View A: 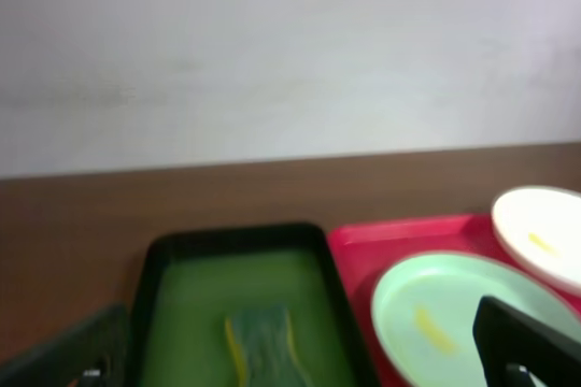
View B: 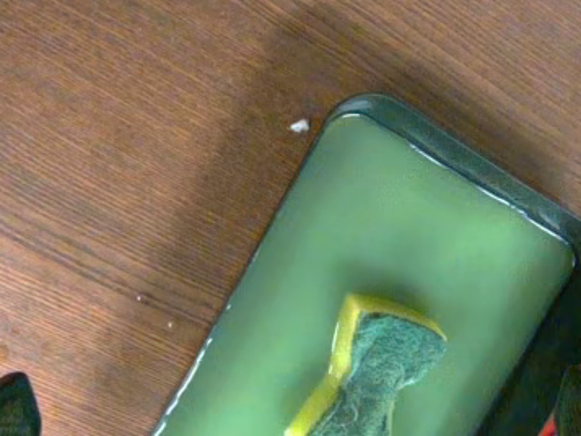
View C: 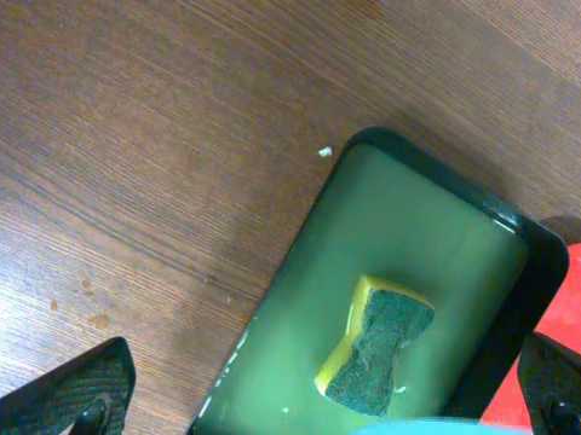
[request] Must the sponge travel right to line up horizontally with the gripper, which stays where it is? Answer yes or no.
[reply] No.
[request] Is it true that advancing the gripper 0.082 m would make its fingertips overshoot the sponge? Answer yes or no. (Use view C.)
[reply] No.
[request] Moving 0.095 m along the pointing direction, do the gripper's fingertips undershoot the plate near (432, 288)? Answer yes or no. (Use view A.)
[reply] Yes.
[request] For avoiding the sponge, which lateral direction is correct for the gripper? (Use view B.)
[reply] Left.
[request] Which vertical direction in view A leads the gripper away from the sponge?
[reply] Up.
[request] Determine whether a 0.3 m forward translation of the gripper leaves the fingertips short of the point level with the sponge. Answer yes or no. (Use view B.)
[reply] No.
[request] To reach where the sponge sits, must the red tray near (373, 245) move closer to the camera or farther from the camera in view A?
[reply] Closer.
